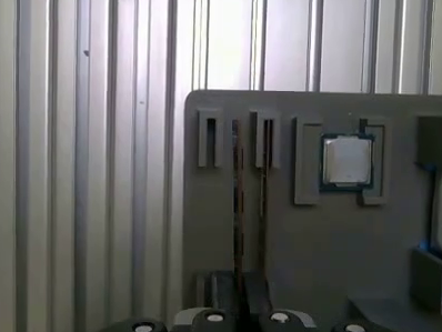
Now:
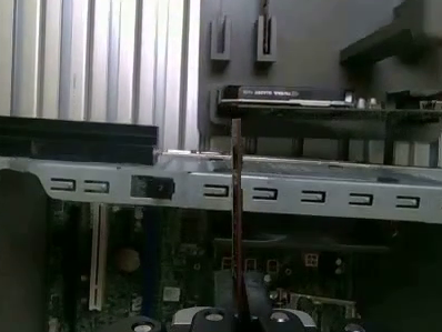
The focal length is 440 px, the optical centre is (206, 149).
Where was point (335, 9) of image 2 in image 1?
[344, 250]
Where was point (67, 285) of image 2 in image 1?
out of view
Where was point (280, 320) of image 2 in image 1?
on the gripper
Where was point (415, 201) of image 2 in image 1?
out of view
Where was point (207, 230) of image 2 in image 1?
out of view
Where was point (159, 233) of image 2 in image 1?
out of view
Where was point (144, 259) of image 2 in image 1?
out of view
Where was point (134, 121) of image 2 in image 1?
out of view
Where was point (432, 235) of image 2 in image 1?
out of view
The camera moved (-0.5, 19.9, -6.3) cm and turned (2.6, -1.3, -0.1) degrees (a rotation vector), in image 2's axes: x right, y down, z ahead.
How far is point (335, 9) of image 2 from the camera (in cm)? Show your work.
Same point in image 1: (344, 250)
Lens distortion: small
Without the rotation = (344, 250) rotated by (-2.6, 1.3, 0.1) degrees = (357, 272)
Disparity in y = 272 - 9 = 263 px
Pixels from centre = 272 - 149 = 123 px
Depth = (focal length * move down - pixels from centre * move ahead) / disparity = (440 * 19.9 - 123 * (-6.3)) / 263 = (8756 - (-774.9)) / 263 = 9530.9 / 263 = 36.2 cm
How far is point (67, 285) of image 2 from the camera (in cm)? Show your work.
Same point in image 1: out of view, so can't triangulate
Depth: about 35.3 cm
